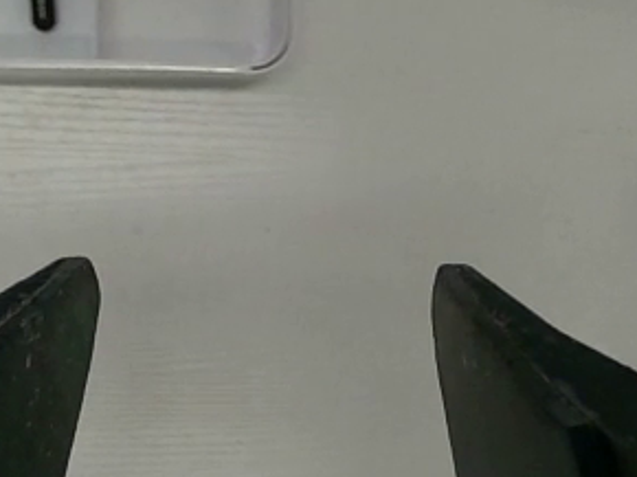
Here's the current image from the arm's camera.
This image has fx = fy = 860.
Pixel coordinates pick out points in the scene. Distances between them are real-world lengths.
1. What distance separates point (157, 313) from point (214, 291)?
~2.8 centimeters
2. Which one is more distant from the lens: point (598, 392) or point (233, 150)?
Point (233, 150) is deeper.
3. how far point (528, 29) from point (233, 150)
I get 15.7 centimeters.
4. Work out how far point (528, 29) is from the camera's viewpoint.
Maybe 41.9 centimeters.
